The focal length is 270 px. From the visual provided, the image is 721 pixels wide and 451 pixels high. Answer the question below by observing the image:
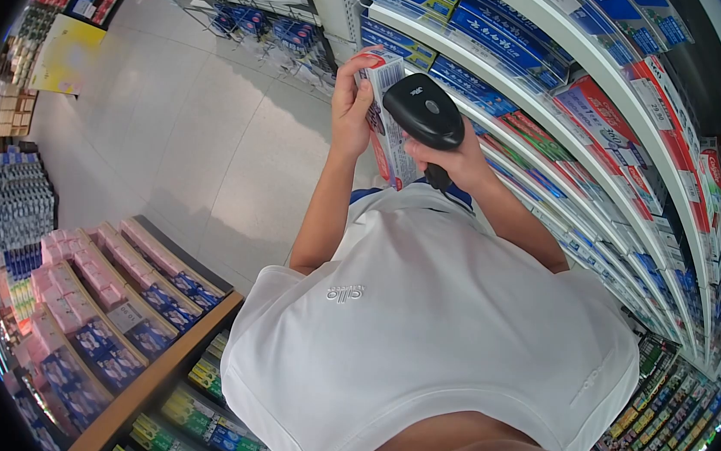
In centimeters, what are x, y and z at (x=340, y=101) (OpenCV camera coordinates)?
(-2.6, -14.8, 29.4)

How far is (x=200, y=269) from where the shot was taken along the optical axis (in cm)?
150.8

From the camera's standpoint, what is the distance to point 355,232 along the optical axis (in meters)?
0.417

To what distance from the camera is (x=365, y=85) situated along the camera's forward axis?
0.921 feet

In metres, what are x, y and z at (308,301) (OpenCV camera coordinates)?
(-0.050, 0.073, 0.244)

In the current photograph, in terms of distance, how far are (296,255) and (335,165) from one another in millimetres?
170

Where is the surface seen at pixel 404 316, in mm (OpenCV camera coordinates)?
(35, 74, 204)

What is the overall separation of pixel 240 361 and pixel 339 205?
0.890ft

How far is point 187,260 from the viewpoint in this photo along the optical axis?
4.912ft

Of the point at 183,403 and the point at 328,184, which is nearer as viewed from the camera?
the point at 328,184

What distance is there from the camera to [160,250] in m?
1.387

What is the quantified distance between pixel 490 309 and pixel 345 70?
286mm

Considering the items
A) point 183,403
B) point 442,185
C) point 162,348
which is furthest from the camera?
point 162,348

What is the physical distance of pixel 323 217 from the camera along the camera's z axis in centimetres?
40.8

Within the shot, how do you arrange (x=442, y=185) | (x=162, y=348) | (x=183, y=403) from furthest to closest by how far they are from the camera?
(x=162, y=348) → (x=183, y=403) → (x=442, y=185)

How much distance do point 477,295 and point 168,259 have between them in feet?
5.687

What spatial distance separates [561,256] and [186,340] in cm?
131.6

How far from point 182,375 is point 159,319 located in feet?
1.051

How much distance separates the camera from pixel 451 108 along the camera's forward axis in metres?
0.246

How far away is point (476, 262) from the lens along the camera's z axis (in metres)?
0.267

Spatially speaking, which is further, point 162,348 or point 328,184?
point 162,348

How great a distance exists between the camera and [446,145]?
0.258 m
